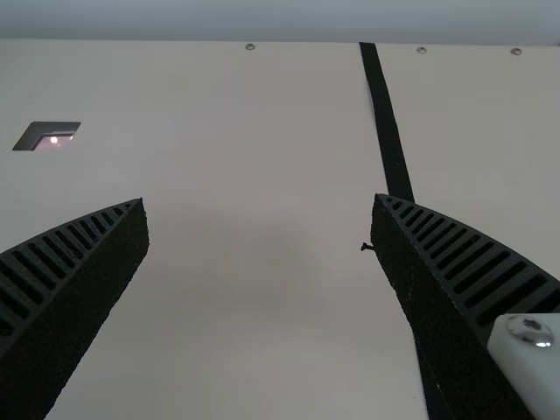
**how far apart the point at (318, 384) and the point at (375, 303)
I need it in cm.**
7.9 cm

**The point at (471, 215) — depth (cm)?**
33.0 cm

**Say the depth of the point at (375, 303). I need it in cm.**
27.8 cm

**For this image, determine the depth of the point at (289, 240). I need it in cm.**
31.4 cm

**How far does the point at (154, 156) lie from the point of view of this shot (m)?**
0.380 m

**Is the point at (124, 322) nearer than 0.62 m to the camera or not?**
Yes

